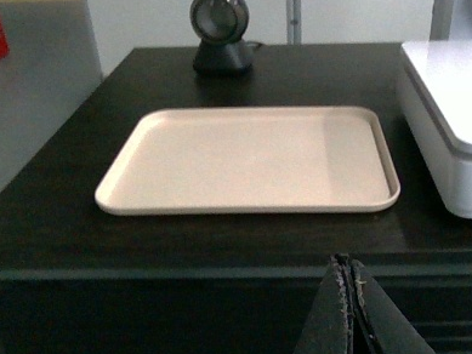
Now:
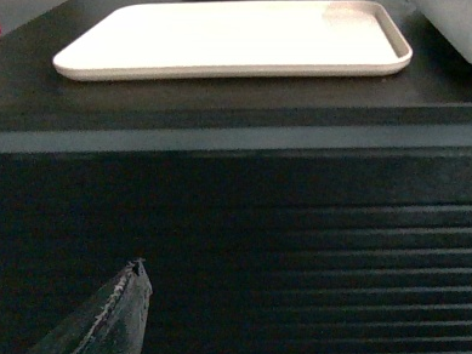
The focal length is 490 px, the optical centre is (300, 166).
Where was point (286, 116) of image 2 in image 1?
[294, 258]
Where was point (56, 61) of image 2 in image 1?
[97, 196]
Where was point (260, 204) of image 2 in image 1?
[271, 321]
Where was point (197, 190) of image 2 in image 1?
[218, 312]
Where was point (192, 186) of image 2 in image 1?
[214, 308]
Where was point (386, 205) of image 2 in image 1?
hidden
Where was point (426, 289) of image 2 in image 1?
out of view
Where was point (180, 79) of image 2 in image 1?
[202, 211]
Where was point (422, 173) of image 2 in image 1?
[407, 300]
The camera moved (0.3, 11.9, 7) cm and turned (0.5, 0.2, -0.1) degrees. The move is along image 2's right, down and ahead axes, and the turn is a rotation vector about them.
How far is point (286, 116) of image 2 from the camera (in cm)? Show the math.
Same point in image 1: (294, 258)
Lens distortion: small
Without the rotation = (294, 258) rotated by (-0.5, -0.2, 0.1) degrees = (292, 262)
Parallax in y = 262 - 116 = 146 px
Pixels from centre = 262 - 166 = 96 px
Depth = (focal length * move down - pixels from centre * move ahead) / parallax = (490 * 11.9 - 96 * 7) / 146 = (5831 - 672) / 146 = 5159 / 146 = 35.3 cm
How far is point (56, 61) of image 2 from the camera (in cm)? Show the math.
Same point in image 1: (97, 196)
Lens distortion: small
Without the rotation = (97, 196) rotated by (-0.5, -0.2, 0.1) degrees = (95, 200)
Parallax in y = 200 - 61 = 139 px
Pixels from centre = 200 - 166 = 34 px
Depth = (focal length * move down - pixels from centre * move ahead) / parallax = (490 * 11.9 - 34 * 7) / 139 = (5831 - 238) / 139 = 5593 / 139 = 40.2 cm
